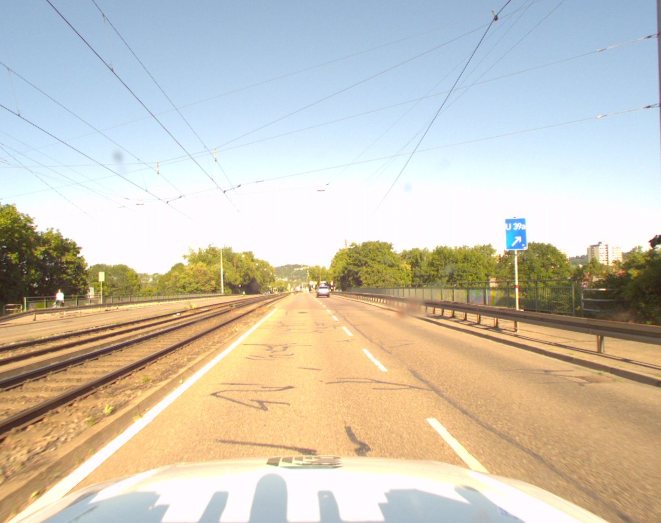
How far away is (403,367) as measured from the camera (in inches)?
337

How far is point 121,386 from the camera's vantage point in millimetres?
6583

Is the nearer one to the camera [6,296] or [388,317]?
[388,317]

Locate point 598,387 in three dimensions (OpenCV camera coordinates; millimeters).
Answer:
(3826, 1800, 6751)

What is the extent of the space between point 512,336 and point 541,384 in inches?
208

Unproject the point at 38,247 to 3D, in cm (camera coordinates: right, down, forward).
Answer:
(-2385, -111, 3505)

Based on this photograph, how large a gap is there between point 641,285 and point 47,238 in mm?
42630

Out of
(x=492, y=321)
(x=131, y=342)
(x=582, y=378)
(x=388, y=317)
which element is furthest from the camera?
(x=388, y=317)

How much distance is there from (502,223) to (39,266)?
38.7 metres

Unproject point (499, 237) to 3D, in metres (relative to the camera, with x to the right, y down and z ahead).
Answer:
(4.72, -0.66, 13.34)

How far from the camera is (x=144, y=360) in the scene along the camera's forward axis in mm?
9317

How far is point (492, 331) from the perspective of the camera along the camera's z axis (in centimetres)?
1338

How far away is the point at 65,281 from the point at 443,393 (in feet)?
137

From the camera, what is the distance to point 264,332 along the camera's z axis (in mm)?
14878

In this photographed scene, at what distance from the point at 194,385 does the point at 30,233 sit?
34.4 meters

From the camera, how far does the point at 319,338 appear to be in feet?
44.0

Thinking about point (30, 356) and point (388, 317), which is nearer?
point (30, 356)

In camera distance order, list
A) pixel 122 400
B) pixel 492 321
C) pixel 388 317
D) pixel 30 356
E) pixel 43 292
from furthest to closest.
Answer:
pixel 43 292 > pixel 388 317 > pixel 492 321 > pixel 30 356 > pixel 122 400

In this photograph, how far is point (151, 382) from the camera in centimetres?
655

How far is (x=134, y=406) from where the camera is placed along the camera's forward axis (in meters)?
5.21

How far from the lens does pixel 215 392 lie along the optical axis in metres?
6.46

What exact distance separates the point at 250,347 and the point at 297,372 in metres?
3.53

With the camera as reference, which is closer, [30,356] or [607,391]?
[607,391]
